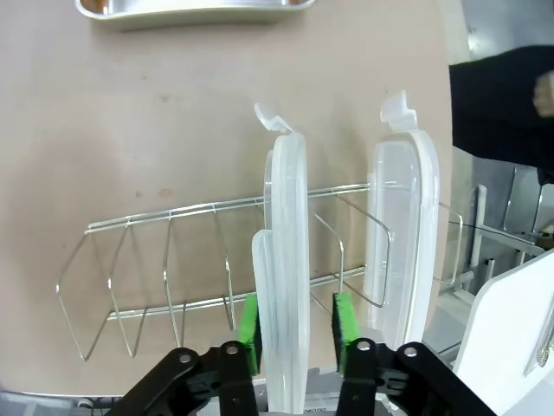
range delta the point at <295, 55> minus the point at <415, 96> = -4.1 cm
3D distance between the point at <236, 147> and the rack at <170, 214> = 8.0 cm
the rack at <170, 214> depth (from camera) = 25.8 cm
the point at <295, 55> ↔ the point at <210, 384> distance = 25.7 cm
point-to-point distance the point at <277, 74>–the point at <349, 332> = 22.0 cm
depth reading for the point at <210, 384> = 9.5 cm
